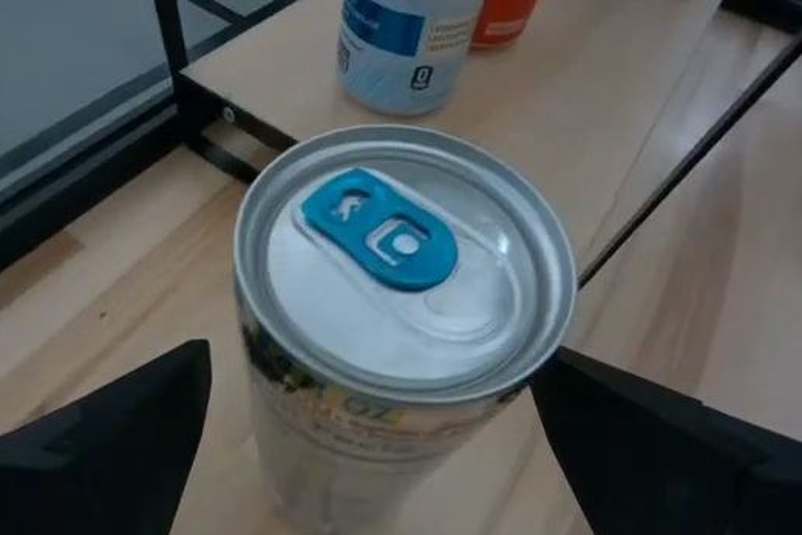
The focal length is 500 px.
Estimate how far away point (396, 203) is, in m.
0.080
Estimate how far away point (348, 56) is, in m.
0.215
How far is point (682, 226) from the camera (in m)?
0.274
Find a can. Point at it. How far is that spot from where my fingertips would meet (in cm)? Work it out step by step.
Where the fingertips would meet: at (385, 370), depth ≈ 11.0 cm
Can: at (405, 37), depth ≈ 19.3 cm
Ahead = object depth − fingertip depth = 19.3 − 11.0 = 8.3 cm
Right of the fingertips ≈ 1.6 cm
Down from the fingertips ≈ -11.4 cm
Straight-line distance = √(ahead² + right² + down²) = √(8.3² + 1.6² + (-11.4)²) = 14.2 cm
